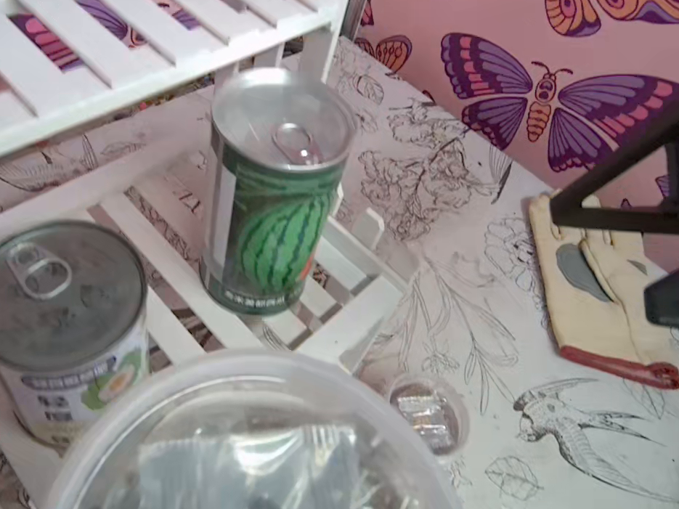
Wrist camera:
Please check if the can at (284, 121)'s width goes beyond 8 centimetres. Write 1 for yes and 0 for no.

0

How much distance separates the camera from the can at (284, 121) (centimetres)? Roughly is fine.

About 24 centimetres.

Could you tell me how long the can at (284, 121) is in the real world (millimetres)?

About 135 millimetres.

